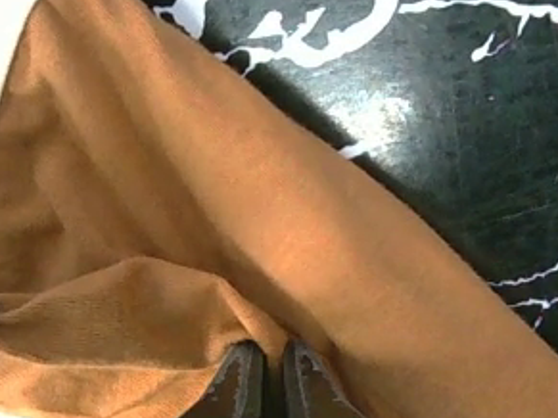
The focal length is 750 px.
Please verify whether the lens is less than 0.1 m from point (167, 390). No.
How long would a straight line from point (213, 344) to point (267, 127) be? Give it in m. Leave out the unit. 0.04
Please report the distance between the lens and point (342, 85). Give it in m. Leave out the unit. 0.14
